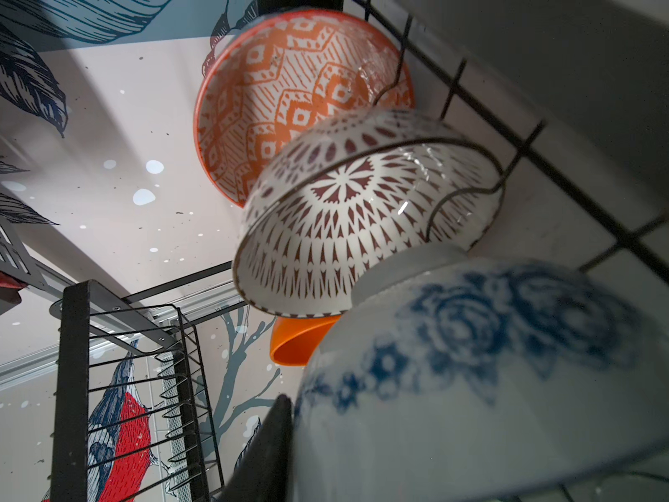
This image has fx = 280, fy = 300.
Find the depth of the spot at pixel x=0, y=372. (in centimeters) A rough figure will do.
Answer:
60 cm
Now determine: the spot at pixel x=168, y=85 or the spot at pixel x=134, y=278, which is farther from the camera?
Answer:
the spot at pixel x=134, y=278
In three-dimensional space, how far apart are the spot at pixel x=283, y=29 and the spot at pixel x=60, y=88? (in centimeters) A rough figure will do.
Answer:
33 cm
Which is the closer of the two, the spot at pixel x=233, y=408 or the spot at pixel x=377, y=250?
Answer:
the spot at pixel x=377, y=250
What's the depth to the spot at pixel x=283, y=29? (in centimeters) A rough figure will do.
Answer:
11 cm
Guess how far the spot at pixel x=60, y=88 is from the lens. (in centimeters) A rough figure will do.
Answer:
29 cm
